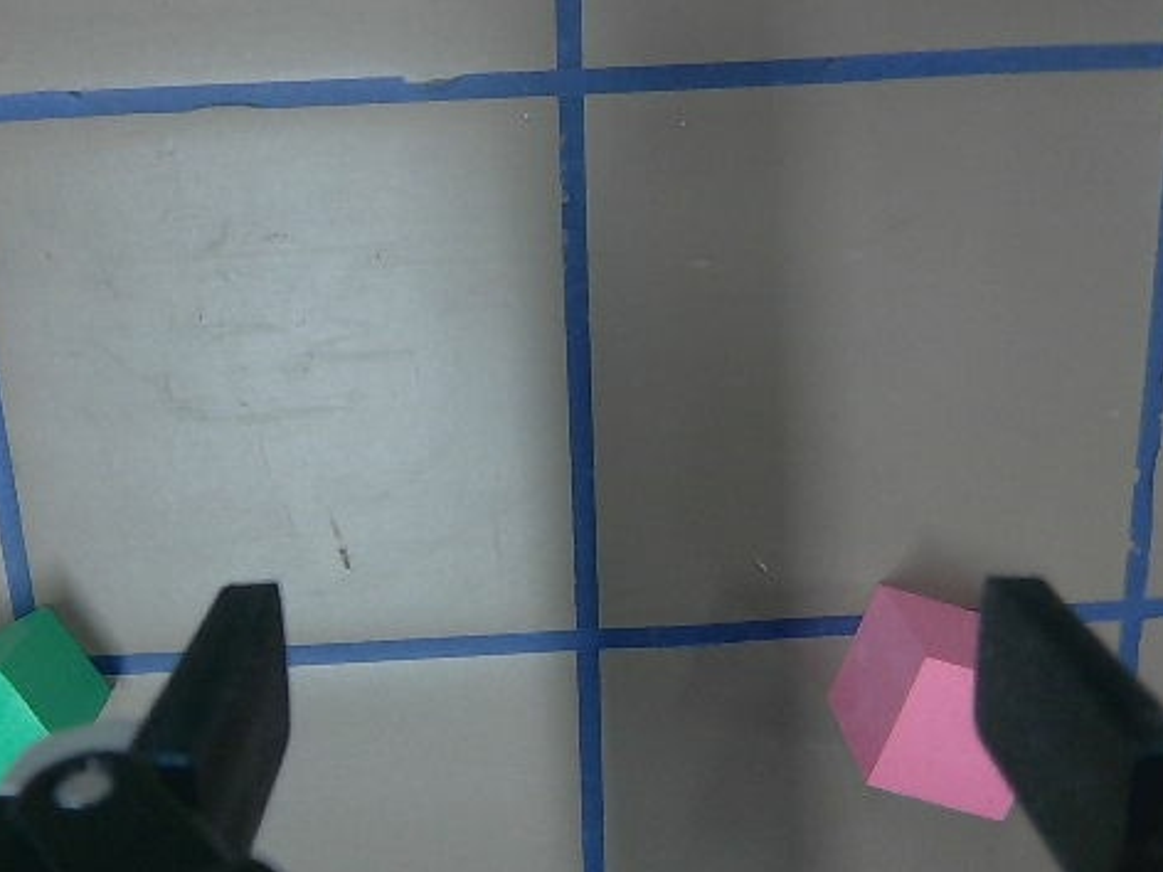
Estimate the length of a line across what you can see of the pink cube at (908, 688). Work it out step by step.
Physical size ~ 8.4 cm
Edges: (889, 588), (931, 800)
Size in the image = sqrt((931 - 889)**2 + (800 - 588)**2) = 216 px
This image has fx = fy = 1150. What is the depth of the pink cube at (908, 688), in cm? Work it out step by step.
Depth = focal length * physical size / size in the image = 1150 * 8.4 / 216 = 44.7 cm
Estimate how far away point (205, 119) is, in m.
0.440
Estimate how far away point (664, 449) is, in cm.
47.9
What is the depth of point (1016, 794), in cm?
13.2
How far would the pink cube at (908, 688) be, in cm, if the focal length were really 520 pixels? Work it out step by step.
Depth = focal length * physical size / size in the image = 520 * 8.4 / 216 = 20.2 cm
